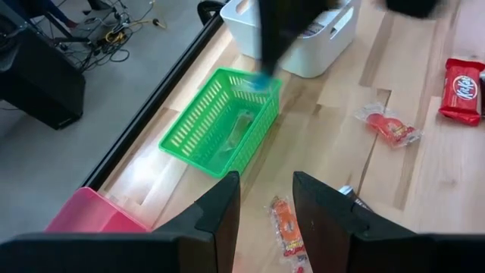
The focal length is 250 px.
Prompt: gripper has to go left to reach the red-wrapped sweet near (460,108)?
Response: no

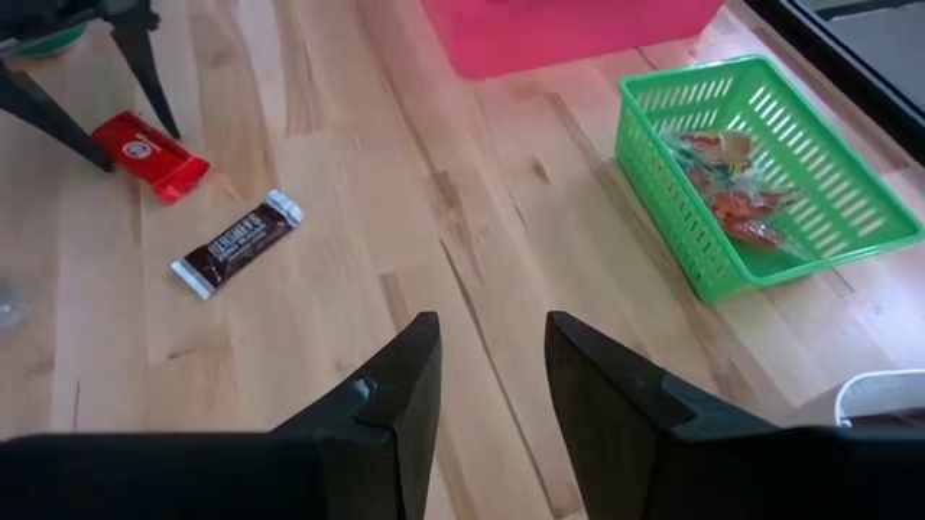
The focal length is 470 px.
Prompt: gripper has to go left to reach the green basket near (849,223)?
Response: no

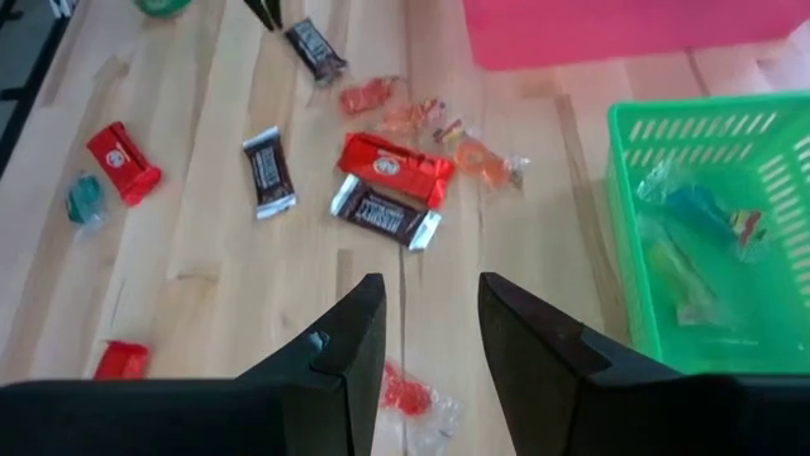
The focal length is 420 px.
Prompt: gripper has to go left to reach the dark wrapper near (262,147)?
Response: yes

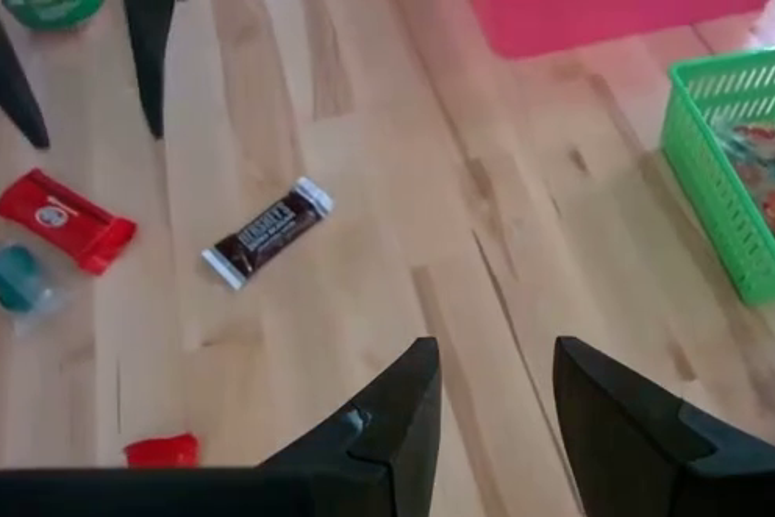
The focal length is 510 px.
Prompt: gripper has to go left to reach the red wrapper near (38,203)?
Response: yes

